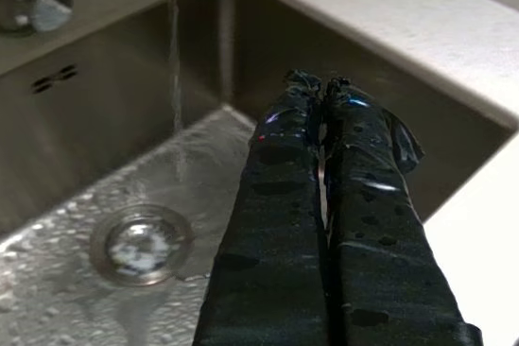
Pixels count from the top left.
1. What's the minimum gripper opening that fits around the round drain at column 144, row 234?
Approximately 4.4 inches.
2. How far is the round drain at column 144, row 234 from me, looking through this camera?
About 28.3 inches from the camera.
